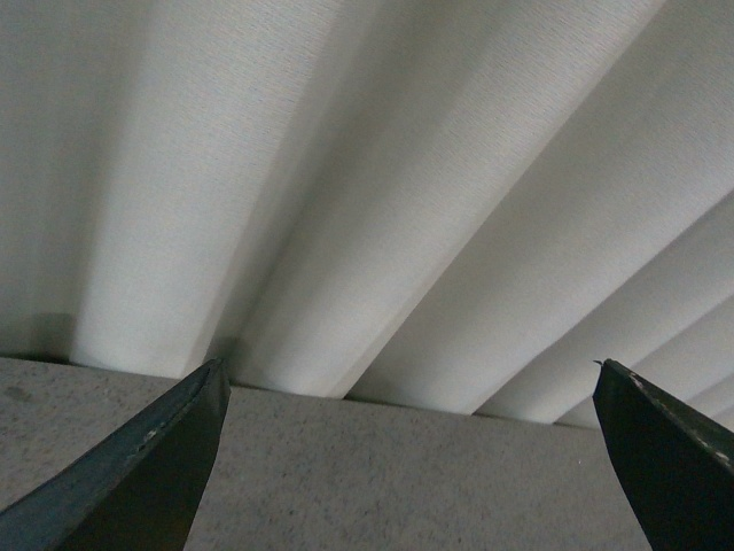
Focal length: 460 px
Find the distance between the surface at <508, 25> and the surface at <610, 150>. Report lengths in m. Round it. Straight line: 0.14 m.
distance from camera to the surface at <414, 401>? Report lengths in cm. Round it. Roughly 48 cm.
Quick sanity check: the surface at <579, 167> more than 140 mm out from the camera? Yes.
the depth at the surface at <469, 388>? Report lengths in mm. About 458 mm from the camera.
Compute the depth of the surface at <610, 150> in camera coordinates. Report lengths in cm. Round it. It's about 32 cm away.
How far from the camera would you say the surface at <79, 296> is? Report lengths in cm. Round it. The depth is 31 cm.
